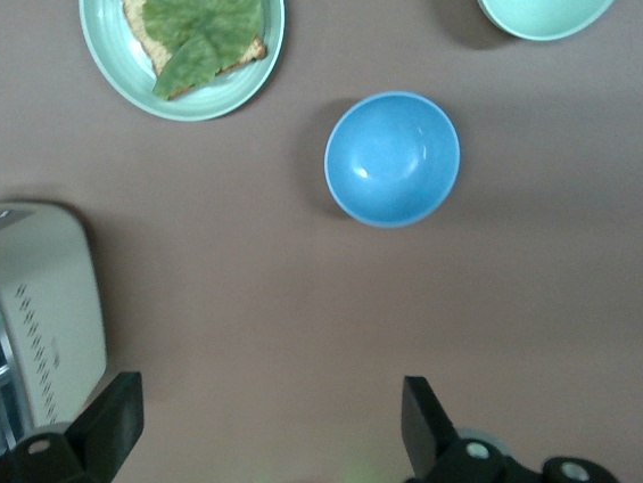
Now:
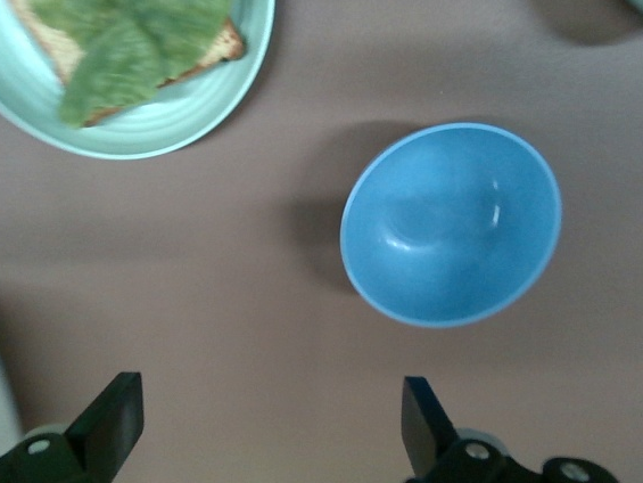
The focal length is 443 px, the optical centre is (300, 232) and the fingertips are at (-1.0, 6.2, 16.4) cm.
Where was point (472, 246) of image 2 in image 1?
[409, 175]
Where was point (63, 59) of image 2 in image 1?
[157, 60]
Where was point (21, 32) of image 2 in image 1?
[134, 45]
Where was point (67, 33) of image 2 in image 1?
[162, 44]
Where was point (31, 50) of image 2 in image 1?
[138, 56]
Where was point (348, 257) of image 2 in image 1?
[330, 181]
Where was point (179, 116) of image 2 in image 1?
[224, 95]
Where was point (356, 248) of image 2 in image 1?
[335, 176]
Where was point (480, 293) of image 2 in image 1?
[415, 204]
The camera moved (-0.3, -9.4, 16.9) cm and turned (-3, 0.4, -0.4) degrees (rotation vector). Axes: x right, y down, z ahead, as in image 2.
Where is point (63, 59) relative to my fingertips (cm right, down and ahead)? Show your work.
Match in image 1: (157, 60)
Lens distortion: small
With the camera's turn undone = (157, 60) rotated by (3, -0.4, 0.4) degrees = (152, 31)
Shift in x = 152 − 63 = 89 px
Pixels from centre = 152 − 300 = -148 px
Depth = (focal length × move right − pixels from centre × move ahead) / shift = (443 × (-0.3) − (-148) × 16.9) / 89 = (-132.9 − (-2501.2)) / 89 = 2368.3 / 89 = 26.6 cm
Right of the camera ≈ -14.4 cm
Down from the camera ≈ -10.5 cm
Offset = (right, down, depth) − fingertips = (-14.4, -10.5, 26.6) − (-1.0, 6.2, 16.4) = (-13.4, -16.7, 10.2) cm
Between the fingers? no
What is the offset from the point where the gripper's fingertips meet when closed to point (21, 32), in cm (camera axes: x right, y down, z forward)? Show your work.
Match in image 1: (134, 45)
Lens distortion: small
With the camera's turn undone = (134, 45) rotated by (3, -0.4, 0.4) degrees = (128, 15)
Shift in x = 128 − 21 = 107 px
Pixels from centre = 128 − 300 = -172 px
Depth = (focal length × move right − pixels from centre × move ahead) / shift = (443 × (-0.3) − (-172) × 16.9) / 107 = (-132.9 − (-2906.8)) / 107 = 2773.9 / 107 = 25.9 cm
Right of the camera ≈ -16.5 cm
Down from the camera ≈ -11.9 cm
Offset = (right, down, depth) − fingertips = (-16.5, -11.9, 25.9) − (-1.0, 6.2, 16.4) = (-15.5, -18.1, 9.5) cm
Between the fingers? no
